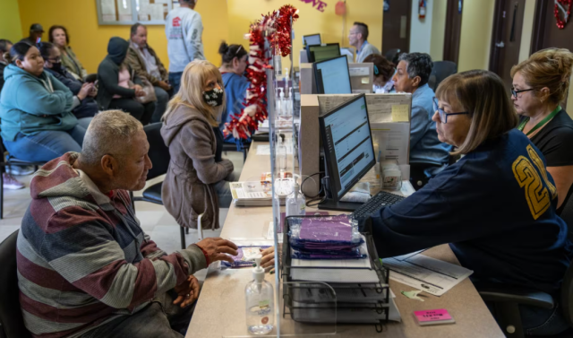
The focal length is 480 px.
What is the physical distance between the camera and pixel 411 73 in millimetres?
3225

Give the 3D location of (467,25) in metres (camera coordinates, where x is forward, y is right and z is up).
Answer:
(7.21, 2.73, 2.16)

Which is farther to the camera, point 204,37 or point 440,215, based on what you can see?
point 204,37

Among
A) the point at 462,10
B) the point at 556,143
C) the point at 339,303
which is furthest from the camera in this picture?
the point at 462,10

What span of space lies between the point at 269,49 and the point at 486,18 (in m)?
4.50

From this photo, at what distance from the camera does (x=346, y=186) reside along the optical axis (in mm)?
1933

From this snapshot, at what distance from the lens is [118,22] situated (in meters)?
7.50

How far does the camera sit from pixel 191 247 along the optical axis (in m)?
1.55

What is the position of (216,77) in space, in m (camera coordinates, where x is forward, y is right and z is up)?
(2.66, -0.39, 0.51)

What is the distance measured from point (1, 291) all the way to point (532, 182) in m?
1.56

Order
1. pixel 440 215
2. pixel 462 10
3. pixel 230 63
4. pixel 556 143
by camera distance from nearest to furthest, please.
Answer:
pixel 440 215
pixel 556 143
pixel 230 63
pixel 462 10

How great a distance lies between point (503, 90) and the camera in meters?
1.49

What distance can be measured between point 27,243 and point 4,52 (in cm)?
435

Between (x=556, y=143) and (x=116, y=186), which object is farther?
(x=556, y=143)

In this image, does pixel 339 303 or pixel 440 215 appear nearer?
pixel 339 303

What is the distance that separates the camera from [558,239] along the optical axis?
1.53 m

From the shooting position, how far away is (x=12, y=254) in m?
1.38

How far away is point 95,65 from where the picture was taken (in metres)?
7.73

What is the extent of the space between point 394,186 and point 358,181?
214 millimetres

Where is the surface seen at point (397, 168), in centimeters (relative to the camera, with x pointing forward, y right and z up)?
(226, 52, 0)

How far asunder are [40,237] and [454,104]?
4.21 feet

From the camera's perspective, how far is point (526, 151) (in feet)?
4.95

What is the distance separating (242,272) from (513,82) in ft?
5.35
